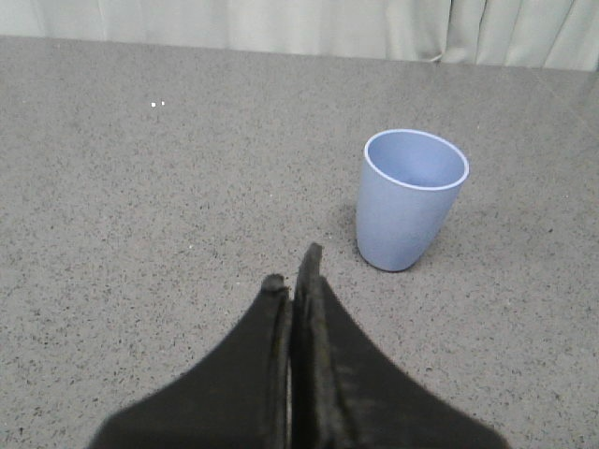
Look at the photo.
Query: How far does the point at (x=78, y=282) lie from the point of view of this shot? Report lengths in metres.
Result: 0.365 metres.
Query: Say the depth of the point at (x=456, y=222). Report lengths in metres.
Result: 0.457 metres.
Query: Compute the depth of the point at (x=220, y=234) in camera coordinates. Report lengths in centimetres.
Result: 41.7 centimetres.
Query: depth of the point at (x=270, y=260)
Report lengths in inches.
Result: 15.7 inches.
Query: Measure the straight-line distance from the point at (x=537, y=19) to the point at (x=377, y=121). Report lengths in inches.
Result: 13.6 inches.
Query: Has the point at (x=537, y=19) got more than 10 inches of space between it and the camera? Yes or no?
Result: Yes.
